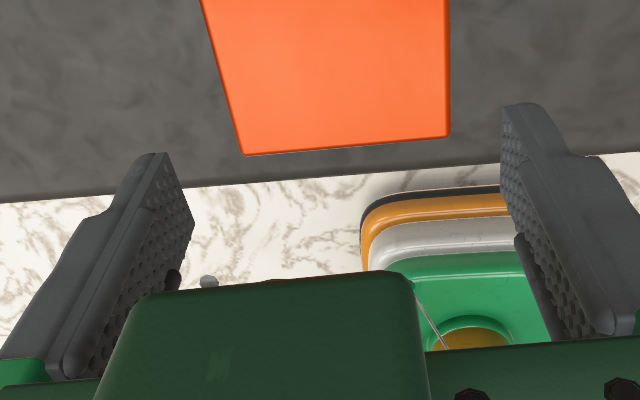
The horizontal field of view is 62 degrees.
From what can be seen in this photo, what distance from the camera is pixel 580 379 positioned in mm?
66

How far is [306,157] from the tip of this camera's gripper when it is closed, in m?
0.253

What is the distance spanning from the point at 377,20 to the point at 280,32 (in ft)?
0.143

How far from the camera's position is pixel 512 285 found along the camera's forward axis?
3.469ft

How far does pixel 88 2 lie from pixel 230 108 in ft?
0.540

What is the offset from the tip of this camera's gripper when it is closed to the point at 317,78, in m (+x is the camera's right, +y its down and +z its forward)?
(-0.006, -0.048, 0.094)

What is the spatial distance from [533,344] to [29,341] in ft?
0.291

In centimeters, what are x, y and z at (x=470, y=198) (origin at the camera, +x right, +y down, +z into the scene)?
(33.3, -0.3, 117.6)

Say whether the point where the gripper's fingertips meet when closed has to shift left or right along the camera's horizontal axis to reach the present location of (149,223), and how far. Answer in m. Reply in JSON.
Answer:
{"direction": "left", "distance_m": 0.047}

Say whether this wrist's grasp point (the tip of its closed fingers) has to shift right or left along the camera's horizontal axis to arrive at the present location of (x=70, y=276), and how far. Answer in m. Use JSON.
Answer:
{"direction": "left", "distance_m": 0.058}

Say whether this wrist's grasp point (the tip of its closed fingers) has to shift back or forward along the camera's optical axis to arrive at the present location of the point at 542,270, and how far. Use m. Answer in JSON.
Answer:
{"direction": "back", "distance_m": 0.035}

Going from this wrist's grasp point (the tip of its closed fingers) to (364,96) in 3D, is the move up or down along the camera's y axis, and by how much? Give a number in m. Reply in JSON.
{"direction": "up", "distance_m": 0.041}

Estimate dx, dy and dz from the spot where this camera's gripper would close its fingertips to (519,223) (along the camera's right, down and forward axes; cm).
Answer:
(4.8, 1.5, -1.8)

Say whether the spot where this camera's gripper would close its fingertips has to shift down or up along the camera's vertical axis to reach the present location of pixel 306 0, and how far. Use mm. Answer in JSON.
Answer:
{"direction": "up", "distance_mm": 78}

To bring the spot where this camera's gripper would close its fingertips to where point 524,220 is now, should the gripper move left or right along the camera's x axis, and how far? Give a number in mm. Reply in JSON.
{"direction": "right", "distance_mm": 47}

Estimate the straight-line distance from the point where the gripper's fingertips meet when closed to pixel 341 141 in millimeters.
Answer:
114

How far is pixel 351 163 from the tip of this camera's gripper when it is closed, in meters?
0.253

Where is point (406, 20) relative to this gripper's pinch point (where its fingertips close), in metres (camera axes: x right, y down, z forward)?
(0.033, -0.069, 0.074)

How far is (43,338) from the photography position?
0.100 meters

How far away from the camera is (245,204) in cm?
137.1
